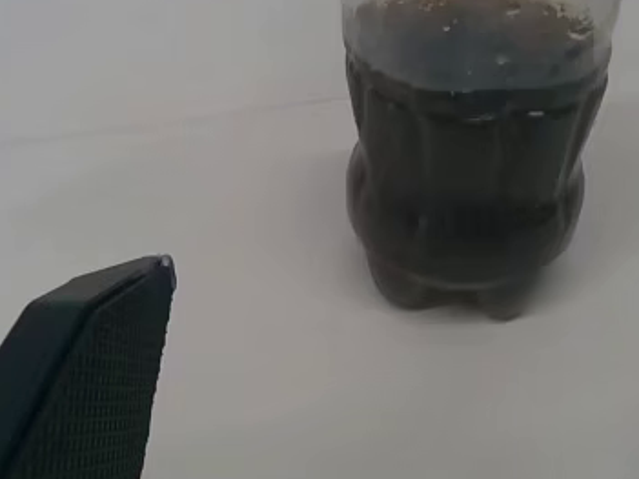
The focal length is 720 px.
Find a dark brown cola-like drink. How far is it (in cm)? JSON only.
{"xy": [476, 88], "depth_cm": 15.6}
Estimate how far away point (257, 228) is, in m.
0.221
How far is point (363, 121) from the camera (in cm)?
17.5
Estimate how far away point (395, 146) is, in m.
0.171
